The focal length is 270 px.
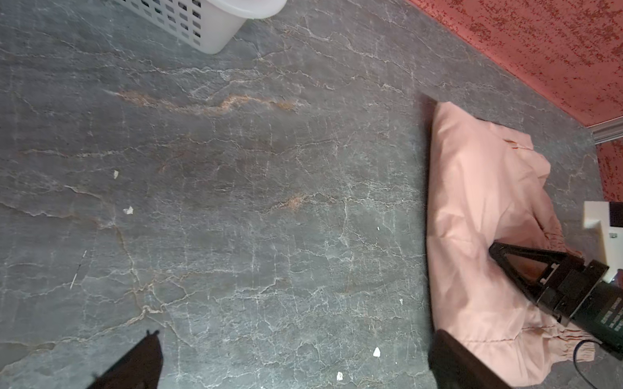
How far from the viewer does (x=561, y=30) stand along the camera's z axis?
1.609 feet

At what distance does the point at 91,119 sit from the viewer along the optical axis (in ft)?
0.677

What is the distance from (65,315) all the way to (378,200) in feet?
0.985

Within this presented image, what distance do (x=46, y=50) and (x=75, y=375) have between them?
226mm

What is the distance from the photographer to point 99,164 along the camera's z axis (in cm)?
20.3

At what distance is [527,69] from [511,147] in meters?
0.248

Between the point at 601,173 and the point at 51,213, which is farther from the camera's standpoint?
the point at 601,173

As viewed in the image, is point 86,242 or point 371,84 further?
point 371,84

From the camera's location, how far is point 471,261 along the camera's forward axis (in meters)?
0.339

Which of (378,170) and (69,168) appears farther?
(378,170)

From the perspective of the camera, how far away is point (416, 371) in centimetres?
30.7

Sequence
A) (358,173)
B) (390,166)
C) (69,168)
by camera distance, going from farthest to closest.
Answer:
1. (390,166)
2. (358,173)
3. (69,168)

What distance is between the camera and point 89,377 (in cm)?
17.8

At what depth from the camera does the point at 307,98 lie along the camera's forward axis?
1.016ft

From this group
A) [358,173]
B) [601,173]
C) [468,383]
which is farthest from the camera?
[601,173]

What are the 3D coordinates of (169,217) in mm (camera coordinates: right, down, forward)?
(-118, 17, 220)

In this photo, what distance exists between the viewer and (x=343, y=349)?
271 mm

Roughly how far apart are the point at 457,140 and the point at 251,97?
27.3cm

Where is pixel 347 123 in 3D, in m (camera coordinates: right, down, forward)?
(0.042, -0.080, 0.330)

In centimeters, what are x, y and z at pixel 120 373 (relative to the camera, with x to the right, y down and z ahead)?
(-5.3, 4.6, 7.2)

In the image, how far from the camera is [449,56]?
46.1 centimetres

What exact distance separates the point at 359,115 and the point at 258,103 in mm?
131

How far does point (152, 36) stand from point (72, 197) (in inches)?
5.90
